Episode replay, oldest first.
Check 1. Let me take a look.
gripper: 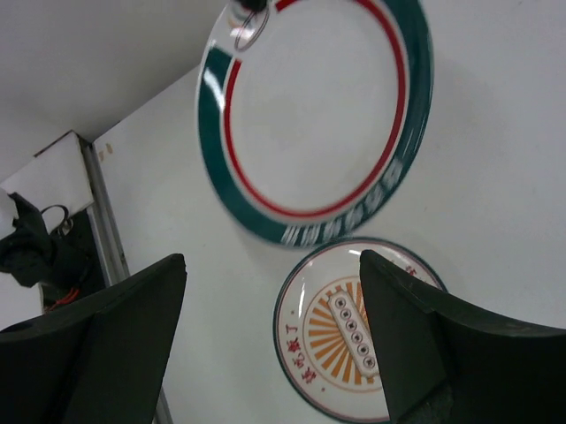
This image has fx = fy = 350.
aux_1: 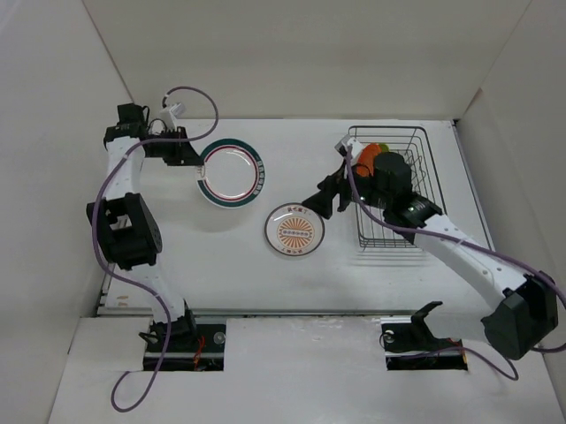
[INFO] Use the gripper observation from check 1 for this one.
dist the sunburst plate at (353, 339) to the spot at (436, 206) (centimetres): 16.6
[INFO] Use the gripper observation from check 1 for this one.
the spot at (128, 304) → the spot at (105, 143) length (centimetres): 61.6
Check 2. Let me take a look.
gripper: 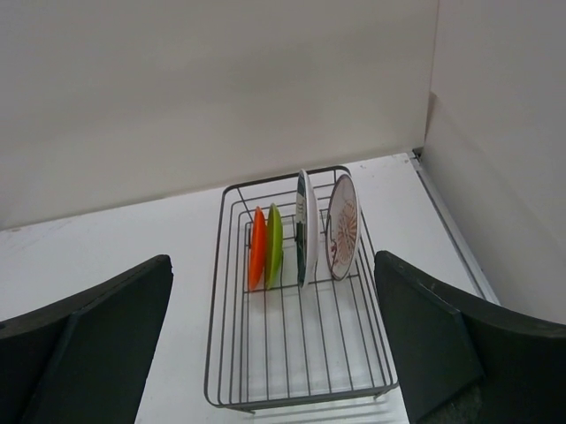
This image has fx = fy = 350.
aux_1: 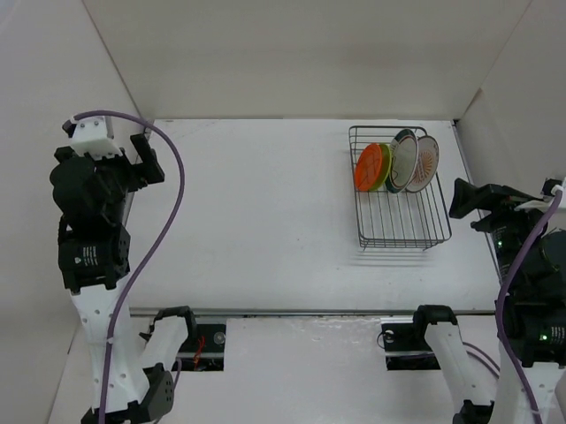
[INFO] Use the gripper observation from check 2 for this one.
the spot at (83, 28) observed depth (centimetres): 61.1
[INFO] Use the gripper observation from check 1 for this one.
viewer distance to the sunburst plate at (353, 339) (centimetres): 34.7
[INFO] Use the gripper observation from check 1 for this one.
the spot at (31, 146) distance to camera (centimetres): 64.8
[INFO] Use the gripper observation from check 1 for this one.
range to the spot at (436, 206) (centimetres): 37.6
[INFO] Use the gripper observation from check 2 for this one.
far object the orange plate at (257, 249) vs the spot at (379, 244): spot at (379, 244)
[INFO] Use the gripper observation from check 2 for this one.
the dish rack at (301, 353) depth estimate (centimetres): 54.9
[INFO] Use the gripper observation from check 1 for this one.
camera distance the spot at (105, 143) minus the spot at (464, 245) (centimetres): 27.3
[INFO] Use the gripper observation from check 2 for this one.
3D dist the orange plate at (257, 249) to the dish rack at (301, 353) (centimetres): 17.9
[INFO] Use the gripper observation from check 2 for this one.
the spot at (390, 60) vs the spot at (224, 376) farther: spot at (390, 60)
